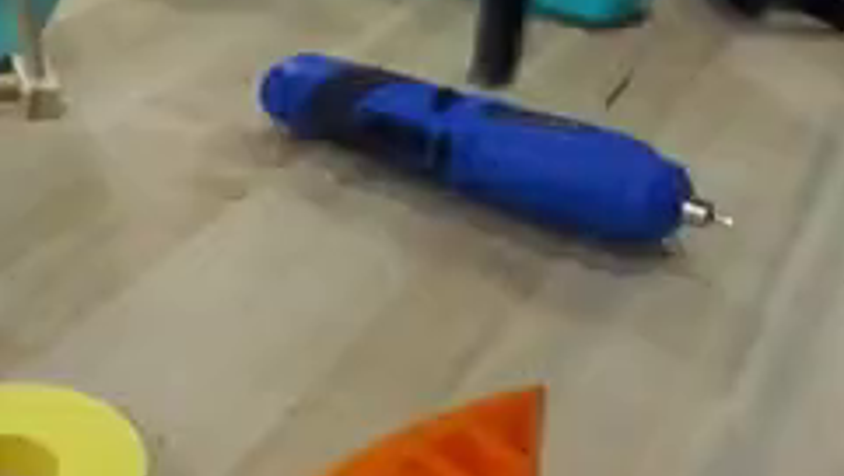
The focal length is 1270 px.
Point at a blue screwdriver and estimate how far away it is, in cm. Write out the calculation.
Pixel: (565, 173)
Edge pixels: (260, 91), (726, 218)
Span in the image = √((726 - 260)² + (218 - 91)²) = 483 px
Real span ≈ 22.3 cm
Depth = focal length · real span / span in the image = 1270 · 22.3 / 483 = 58.6 cm
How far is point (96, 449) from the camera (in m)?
0.39
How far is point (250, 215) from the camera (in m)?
0.55
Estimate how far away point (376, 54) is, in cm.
70.2
